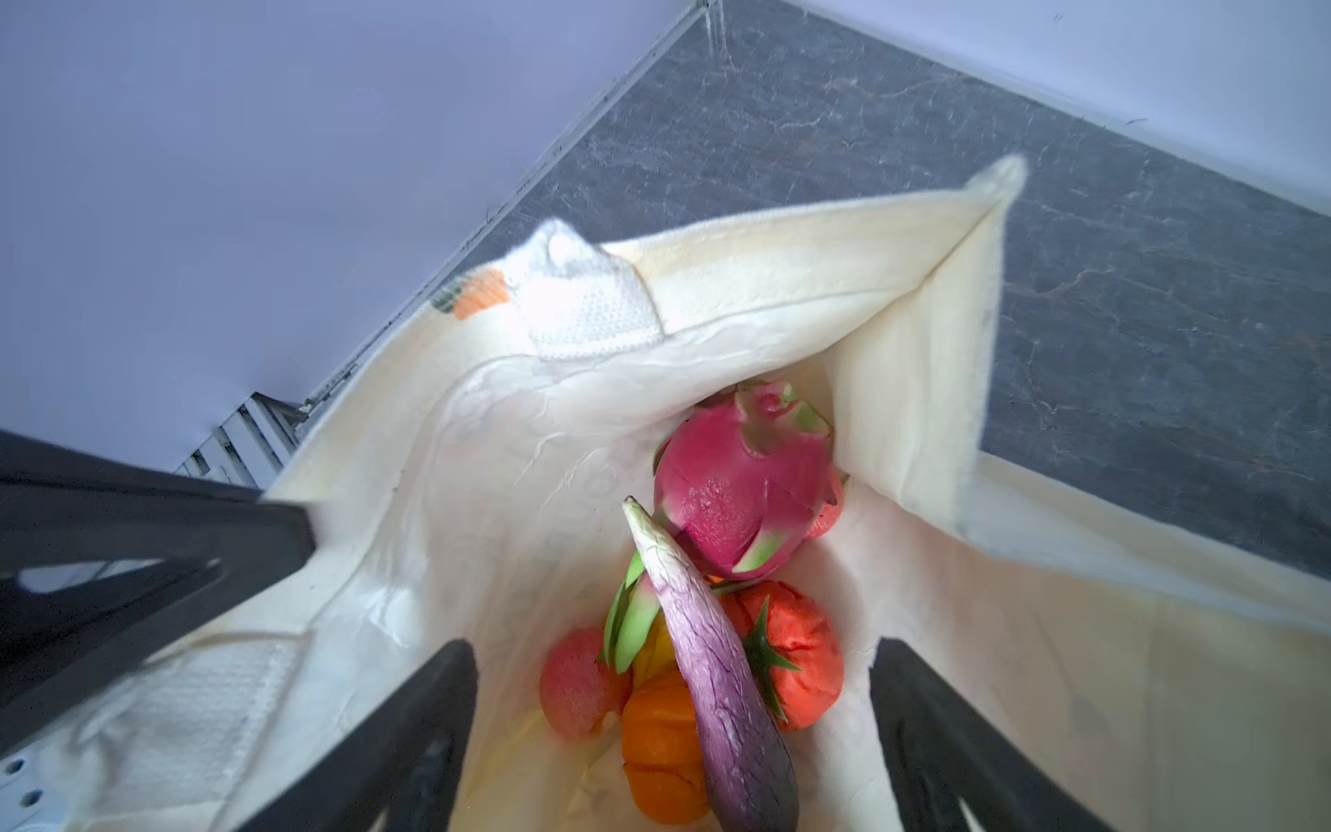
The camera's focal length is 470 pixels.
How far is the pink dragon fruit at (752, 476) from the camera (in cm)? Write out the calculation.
Actual size ~ 9.3 cm
Endpoints: (680, 542), (820, 415)
Size in the image = sqrt((820 - 680)**2 + (542 - 415)**2) = 189 px
Distance = focal length * actual size / size in the image = 470 * 9.3 / 189 = 23.1 cm
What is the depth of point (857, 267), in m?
0.11
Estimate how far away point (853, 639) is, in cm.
27.9
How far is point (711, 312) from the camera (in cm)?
12.7
